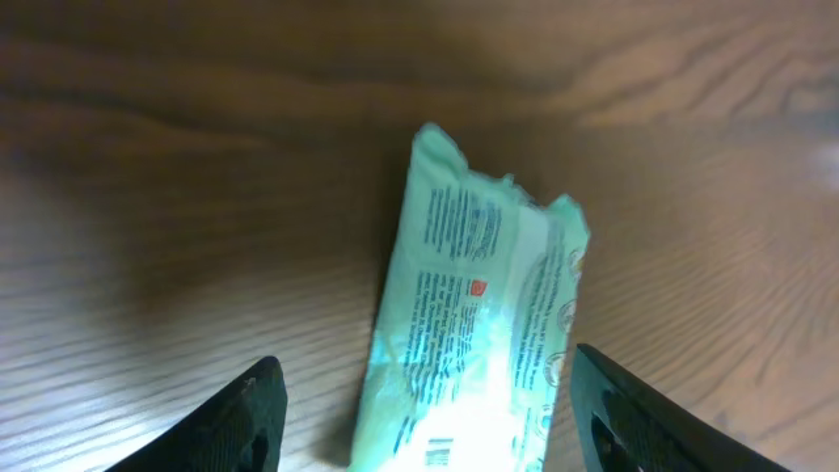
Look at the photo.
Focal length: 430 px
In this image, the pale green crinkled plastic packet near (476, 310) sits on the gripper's right.
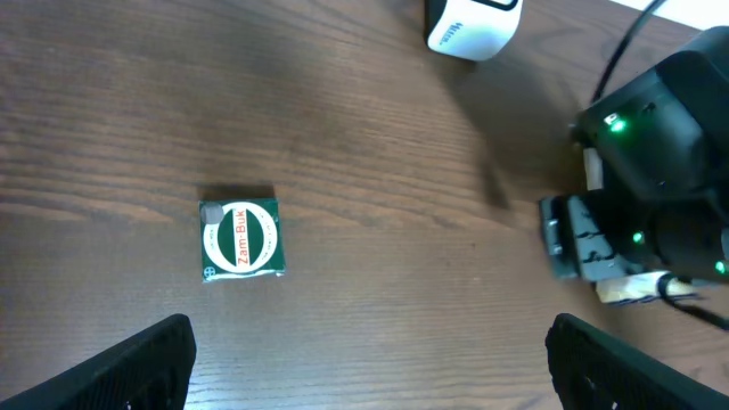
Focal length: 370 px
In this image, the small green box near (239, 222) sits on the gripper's left.
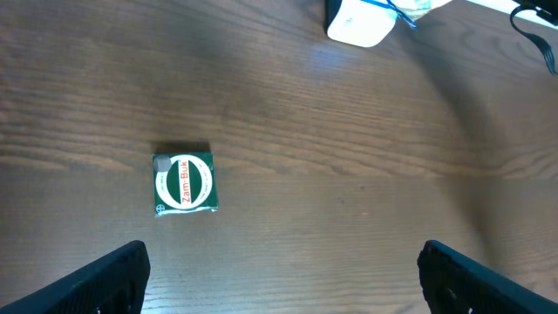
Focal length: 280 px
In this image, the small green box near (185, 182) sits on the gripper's left.
